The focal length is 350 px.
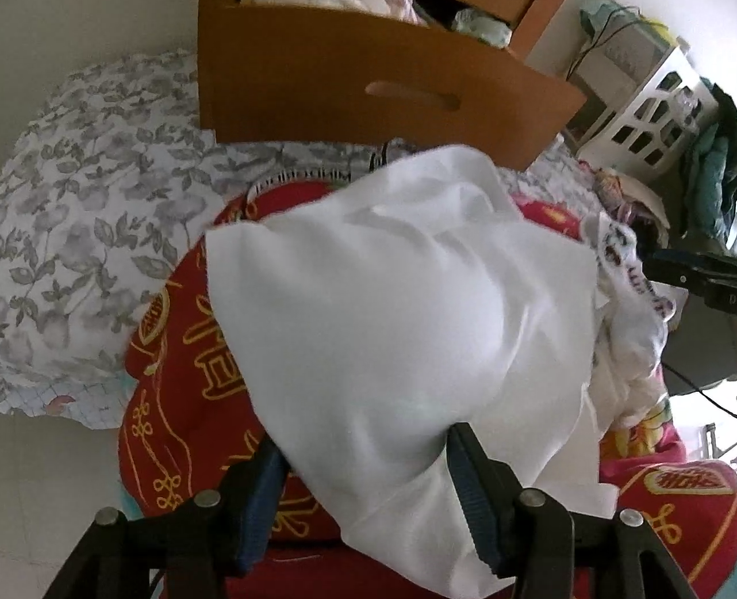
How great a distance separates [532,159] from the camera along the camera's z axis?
39.6 centimetres

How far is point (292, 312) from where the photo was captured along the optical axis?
0.389 ft

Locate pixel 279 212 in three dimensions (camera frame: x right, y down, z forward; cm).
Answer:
(-4.8, -4.9, 18.5)

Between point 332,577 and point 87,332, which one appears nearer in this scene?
point 332,577

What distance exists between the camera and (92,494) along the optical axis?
56.1 cm

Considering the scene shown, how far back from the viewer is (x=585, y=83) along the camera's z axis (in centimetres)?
72.7

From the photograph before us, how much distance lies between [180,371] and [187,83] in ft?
2.02

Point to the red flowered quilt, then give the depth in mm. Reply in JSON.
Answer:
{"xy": [179, 382], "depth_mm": 174}

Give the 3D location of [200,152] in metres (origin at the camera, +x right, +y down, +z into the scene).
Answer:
(-0.243, -0.223, 0.444)

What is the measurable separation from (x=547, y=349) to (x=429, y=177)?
0.12 m

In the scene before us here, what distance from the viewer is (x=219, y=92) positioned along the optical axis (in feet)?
0.83

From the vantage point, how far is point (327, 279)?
0.402 ft

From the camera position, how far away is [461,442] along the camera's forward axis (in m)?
0.10

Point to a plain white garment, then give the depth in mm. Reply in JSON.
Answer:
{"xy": [397, 319], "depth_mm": 117}

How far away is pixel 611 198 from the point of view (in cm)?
70.1

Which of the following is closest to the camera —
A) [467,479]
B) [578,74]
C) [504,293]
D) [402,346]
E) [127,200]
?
[467,479]

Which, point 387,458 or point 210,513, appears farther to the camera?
point 387,458

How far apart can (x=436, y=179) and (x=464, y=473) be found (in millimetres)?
166

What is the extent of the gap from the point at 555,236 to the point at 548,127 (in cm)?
24.5

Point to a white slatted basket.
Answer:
(650, 118)
